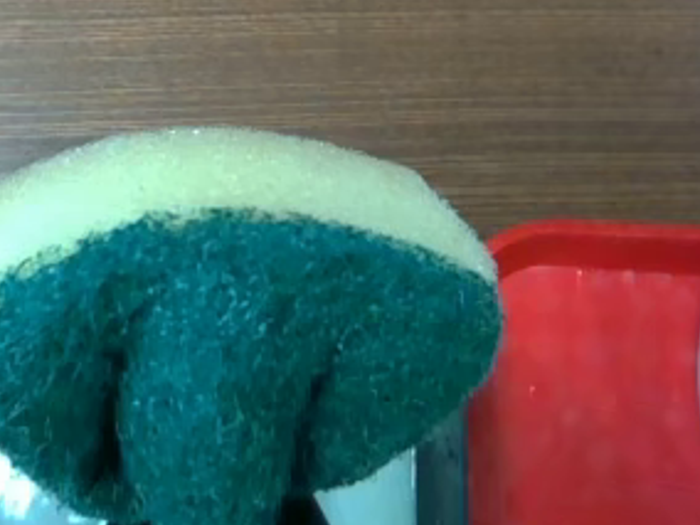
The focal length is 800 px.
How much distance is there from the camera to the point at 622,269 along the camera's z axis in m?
0.328

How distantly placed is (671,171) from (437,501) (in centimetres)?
16.7

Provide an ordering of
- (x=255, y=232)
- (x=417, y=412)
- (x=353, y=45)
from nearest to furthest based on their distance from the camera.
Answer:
1. (x=255, y=232)
2. (x=417, y=412)
3. (x=353, y=45)

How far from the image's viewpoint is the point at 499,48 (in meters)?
0.349

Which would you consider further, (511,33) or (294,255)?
(511,33)

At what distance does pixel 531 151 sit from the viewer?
33.9 centimetres

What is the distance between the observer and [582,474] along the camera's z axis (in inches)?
12.17

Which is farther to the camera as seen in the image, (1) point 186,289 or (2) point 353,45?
(2) point 353,45

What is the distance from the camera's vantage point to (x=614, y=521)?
0.307 meters

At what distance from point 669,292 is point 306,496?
0.276 meters

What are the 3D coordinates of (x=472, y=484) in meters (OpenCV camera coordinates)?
(0.042, 0.079, 0.303)

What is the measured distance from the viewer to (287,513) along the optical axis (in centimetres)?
7.9

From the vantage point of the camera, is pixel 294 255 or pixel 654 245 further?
pixel 654 245

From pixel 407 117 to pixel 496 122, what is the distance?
3.6 centimetres

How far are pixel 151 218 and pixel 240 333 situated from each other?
1.2cm

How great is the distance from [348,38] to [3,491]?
22.7 centimetres

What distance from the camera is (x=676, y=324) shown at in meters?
0.327

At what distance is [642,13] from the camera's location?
1.184 ft

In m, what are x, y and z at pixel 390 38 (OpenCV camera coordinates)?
(0.016, -0.096, 0.343)

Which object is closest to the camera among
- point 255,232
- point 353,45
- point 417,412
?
point 255,232

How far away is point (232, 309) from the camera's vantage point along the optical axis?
0.209 feet

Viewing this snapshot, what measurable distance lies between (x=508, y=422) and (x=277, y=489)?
244 millimetres

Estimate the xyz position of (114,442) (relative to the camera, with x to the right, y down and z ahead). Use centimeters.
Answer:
(-2.2, 1.7, 7.3)
